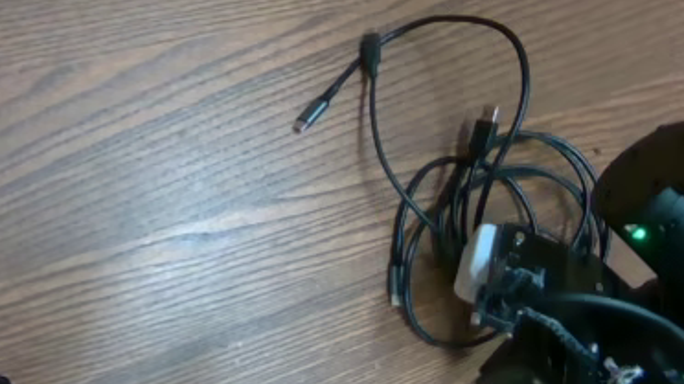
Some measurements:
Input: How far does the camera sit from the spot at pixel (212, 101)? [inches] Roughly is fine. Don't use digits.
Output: sixteen inches
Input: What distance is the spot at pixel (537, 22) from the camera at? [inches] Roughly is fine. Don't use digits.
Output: twenty-one inches
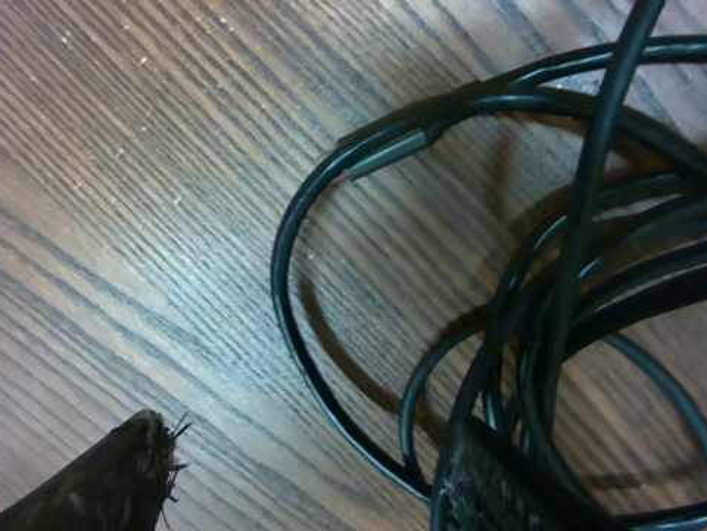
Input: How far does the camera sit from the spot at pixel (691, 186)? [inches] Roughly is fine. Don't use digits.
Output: four inches
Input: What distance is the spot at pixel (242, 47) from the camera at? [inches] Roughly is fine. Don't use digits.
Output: five inches
